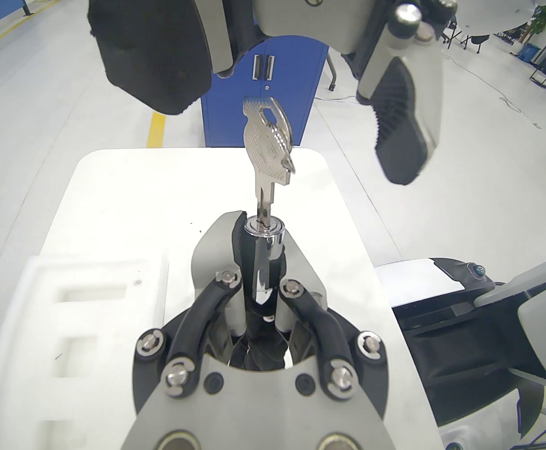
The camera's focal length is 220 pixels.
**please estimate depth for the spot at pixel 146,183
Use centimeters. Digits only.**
45

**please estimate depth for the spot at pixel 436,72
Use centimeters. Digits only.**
7

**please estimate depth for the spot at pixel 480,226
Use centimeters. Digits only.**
142

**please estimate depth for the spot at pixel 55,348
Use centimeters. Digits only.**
23

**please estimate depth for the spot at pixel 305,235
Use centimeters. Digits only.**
44

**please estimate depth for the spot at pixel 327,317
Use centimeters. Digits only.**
7

